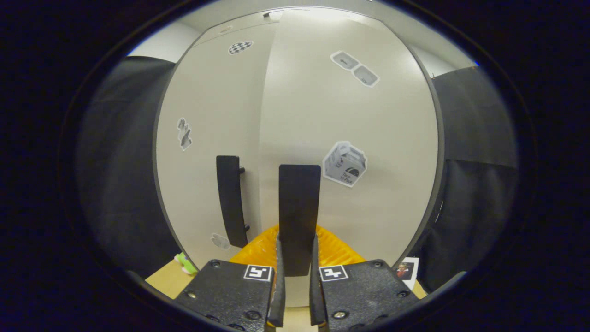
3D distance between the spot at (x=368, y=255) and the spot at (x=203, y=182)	0.288 meters
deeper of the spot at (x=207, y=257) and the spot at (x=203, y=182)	the spot at (x=207, y=257)
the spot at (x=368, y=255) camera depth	0.172 meters
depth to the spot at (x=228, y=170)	0.155 meters
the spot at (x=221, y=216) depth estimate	0.208 meters
